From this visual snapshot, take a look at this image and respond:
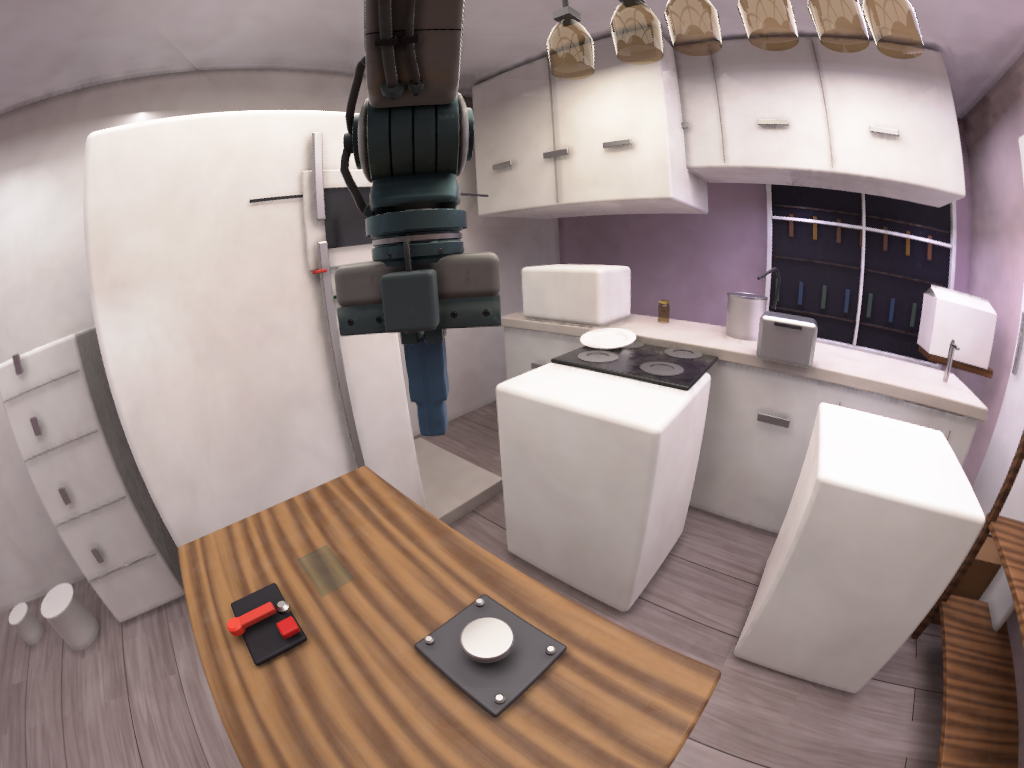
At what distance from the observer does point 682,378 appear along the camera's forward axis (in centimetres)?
135.0

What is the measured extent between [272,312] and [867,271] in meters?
3.524

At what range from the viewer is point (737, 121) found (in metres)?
1.552

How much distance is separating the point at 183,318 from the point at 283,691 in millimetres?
1057

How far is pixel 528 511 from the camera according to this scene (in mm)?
1536

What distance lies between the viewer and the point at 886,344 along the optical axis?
6.291 feet

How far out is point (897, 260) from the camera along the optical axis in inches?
66.61

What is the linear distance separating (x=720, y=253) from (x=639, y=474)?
2528 millimetres

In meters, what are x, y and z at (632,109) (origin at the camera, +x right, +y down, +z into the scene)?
(0.663, -1.509, 1.690)

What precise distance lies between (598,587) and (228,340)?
5.317 ft

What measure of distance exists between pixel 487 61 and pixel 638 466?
2.611 metres

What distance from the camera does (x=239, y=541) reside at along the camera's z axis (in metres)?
0.698

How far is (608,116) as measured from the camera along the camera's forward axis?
179.6 centimetres

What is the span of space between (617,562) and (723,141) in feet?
7.202

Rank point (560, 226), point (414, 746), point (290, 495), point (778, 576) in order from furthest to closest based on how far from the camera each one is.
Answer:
point (560, 226)
point (290, 495)
point (778, 576)
point (414, 746)

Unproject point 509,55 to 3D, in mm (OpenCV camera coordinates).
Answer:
(-16, -2140, 1891)

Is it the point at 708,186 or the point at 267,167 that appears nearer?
the point at 267,167

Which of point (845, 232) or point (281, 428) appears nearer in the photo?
point (281, 428)

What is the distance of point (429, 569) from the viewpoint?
0.669 meters

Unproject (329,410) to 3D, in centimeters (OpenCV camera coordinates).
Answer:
(-68.0, 9.9, 133.5)

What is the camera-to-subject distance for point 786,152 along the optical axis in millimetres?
1441

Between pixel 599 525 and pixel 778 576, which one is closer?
pixel 778 576

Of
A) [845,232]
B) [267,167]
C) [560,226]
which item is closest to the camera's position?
[267,167]
